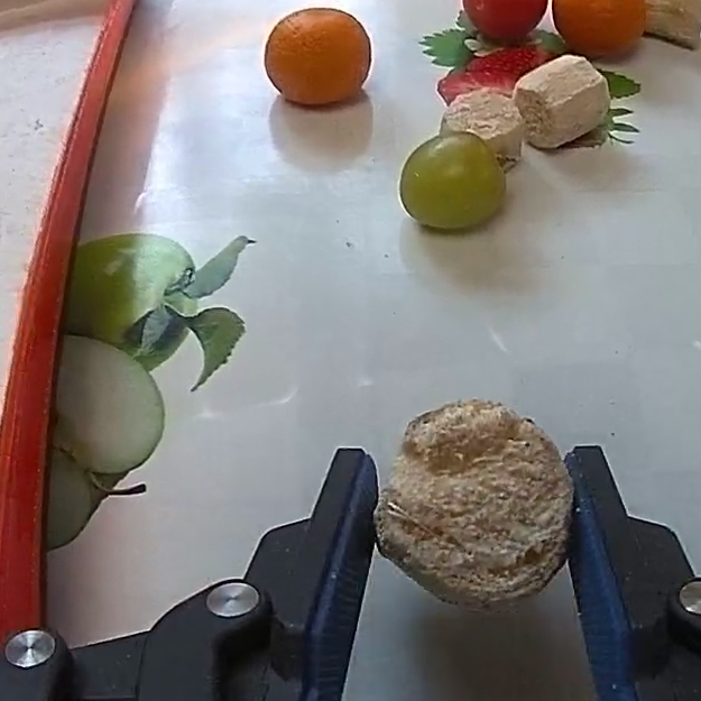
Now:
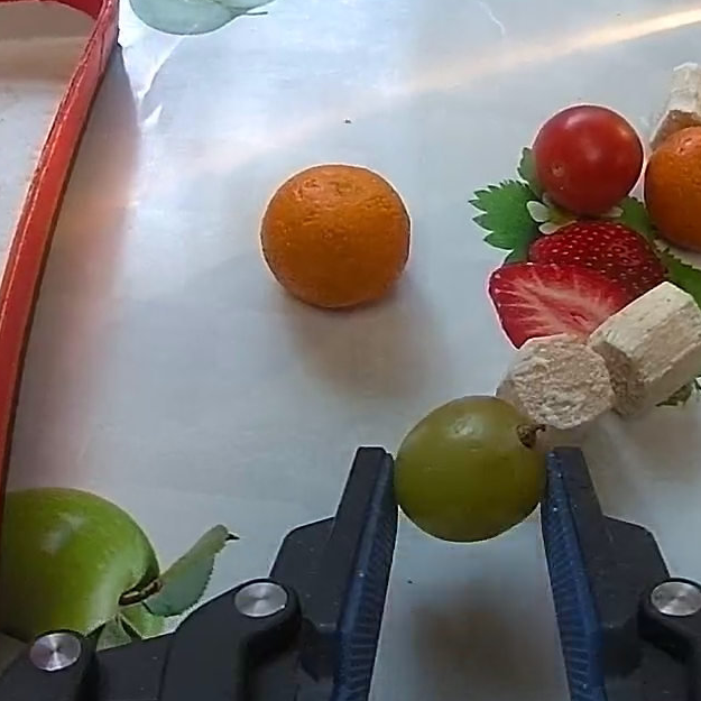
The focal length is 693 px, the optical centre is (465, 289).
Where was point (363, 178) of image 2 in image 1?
[332, 10]
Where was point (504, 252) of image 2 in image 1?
[447, 68]
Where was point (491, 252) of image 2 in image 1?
[438, 69]
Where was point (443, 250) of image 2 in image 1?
[401, 70]
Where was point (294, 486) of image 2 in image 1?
[296, 206]
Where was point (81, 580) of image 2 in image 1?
[132, 286]
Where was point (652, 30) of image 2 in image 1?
out of view
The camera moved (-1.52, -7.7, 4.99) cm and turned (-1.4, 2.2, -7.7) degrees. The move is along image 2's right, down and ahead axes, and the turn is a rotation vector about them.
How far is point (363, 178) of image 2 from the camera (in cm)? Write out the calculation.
In image 1: (332, 10)
Lens distortion: too large to triangulate
Depth by eye ≈ 16.0 cm
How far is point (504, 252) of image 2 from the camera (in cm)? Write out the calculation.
In image 1: (447, 68)
Lens distortion: too large to triangulate
Depth by eye ≈ 19.0 cm
